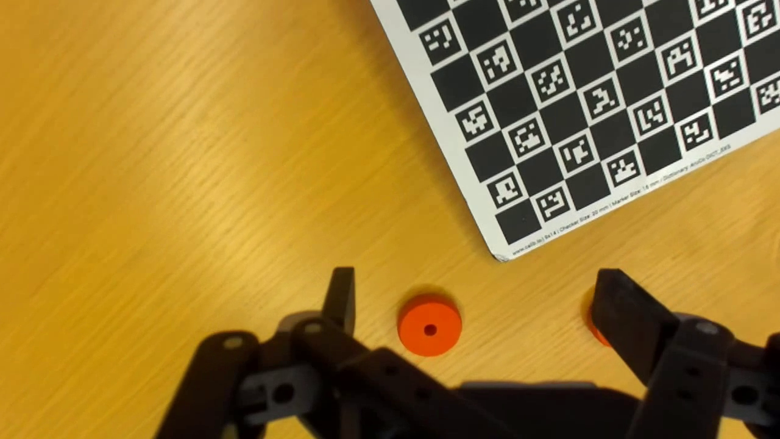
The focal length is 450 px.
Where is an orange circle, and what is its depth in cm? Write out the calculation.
Location: (430, 344)
Edges: (397, 323), (462, 323)
Span in the image = 462 - 397 = 65 px
Actual span: about 3.7 cm
Depth = focal length * actual span / span in the image = 450 * 3.7 / 65 = 25.6 cm
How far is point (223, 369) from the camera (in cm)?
9.7
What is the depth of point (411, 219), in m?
0.241
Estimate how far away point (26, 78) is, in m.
0.211
